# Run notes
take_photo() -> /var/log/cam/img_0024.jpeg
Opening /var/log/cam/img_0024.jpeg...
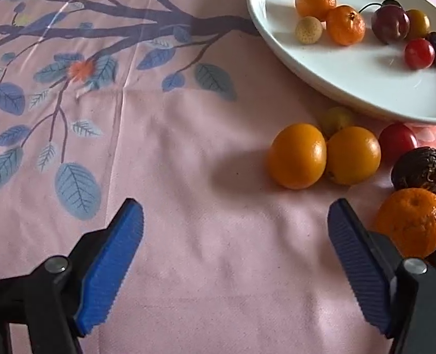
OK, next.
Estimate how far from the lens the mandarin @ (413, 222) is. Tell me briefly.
Roughly 144 mm from the viewpoint.

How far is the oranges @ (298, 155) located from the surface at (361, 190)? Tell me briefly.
I'd say 58 mm.

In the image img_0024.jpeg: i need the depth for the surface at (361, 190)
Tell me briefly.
Somewhere near 192 mm.

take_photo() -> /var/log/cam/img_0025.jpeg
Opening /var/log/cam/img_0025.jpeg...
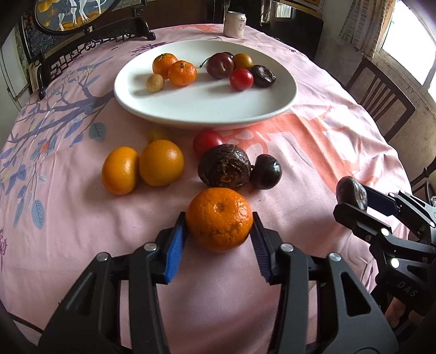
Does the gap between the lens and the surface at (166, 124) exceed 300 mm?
No.

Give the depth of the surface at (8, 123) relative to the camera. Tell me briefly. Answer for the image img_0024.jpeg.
About 199 mm.

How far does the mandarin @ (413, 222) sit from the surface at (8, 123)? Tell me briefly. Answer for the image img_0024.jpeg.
Roughly 273 mm.

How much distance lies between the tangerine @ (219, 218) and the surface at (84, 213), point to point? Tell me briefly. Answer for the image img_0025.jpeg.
126 mm or so.

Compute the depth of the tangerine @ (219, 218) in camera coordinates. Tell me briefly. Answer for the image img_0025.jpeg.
It's about 95 mm away.

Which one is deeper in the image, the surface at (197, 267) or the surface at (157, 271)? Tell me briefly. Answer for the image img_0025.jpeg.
The more distant is the surface at (197, 267).

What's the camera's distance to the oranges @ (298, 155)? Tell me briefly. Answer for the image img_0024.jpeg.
Close to 170 mm.

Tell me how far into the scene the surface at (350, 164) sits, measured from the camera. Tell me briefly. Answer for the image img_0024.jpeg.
The depth is 173 mm.

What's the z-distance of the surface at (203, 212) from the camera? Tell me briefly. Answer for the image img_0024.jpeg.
I'd estimate 180 mm.

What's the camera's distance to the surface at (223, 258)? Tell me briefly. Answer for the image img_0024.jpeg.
Depth: 168 mm.

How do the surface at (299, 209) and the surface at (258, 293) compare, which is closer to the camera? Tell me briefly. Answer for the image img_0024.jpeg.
the surface at (258, 293)

